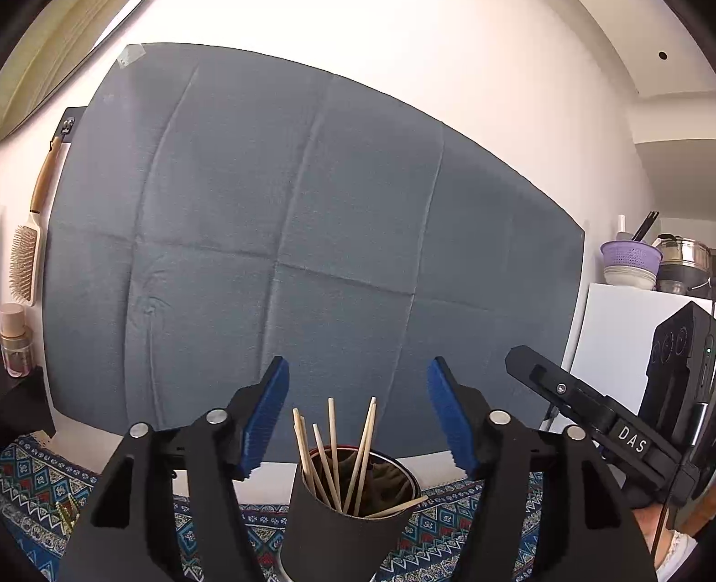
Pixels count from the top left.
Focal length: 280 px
Is pixel column 371, row 523 nearer to the camera than pixel column 175, row 286, or the other way round?
Answer:
pixel column 371, row 523
Is pixel column 454, row 474 nearer to the camera than pixel column 268, row 197, or the other way round?
Answer:
pixel column 268, row 197
Is pixel column 577, row 258 nearer to the camera than pixel column 312, row 87, or the other way round?
Answer:
pixel column 312, row 87
What's the range from the camera to pixel column 143, row 202?
Answer:
0.268 m
What is the Euclidean distance between pixel column 175, row 286 and pixel column 312, row 87?
Answer:
0.334 m
Can you measure pixel column 143, row 202 to pixel column 371, row 523?
Answer:
0.414 m
